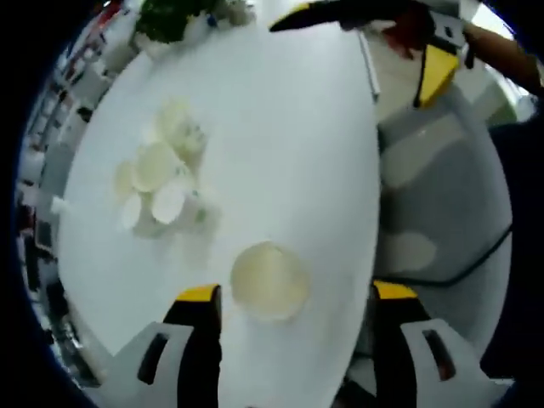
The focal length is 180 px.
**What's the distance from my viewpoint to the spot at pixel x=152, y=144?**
Approximately 18.3 centimetres.

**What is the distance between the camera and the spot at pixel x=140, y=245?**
Approximately 24.0 centimetres.

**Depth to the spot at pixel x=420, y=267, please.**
Approximately 18.4 centimetres.

